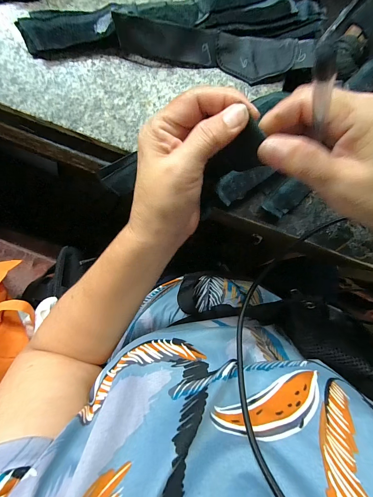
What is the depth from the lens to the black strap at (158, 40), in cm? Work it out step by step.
Edge pixels: (115, 32), (215, 52)
Physical span across the view ≈ 10.8 cm
Span in the image = √((215 - 115)² + (52 - 32)²) = 102 px
Focal length ≈ 240 px
Depth = focal length × physical span / span in the image = 240 × 10.8 / 102 = 25.4 cm
